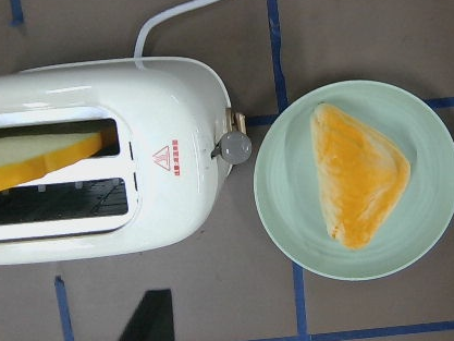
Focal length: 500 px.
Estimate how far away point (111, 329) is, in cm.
52.8
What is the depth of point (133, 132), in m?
0.337
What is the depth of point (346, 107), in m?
0.490
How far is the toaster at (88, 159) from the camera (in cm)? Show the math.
Real span ≈ 13.6 cm
Endpoints: (80, 63), (97, 257)
Apparent span = √((97 - 80)² + (257 - 63)²) = 195 px
Depth = focal length · real span / apparent span = 500 · 13.6 / 195 = 34.9 cm
